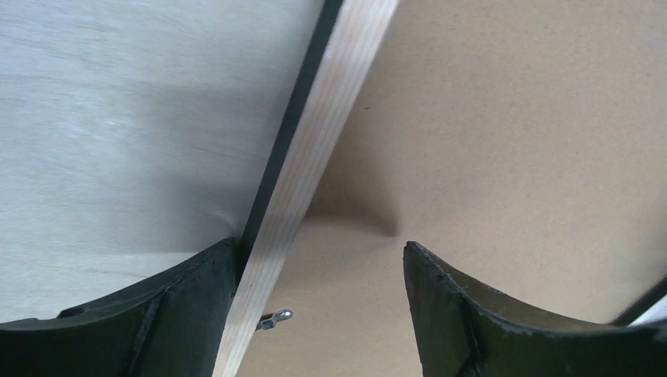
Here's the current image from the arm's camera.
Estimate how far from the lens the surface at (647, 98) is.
0.161 metres.
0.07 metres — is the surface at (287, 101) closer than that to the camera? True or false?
False.
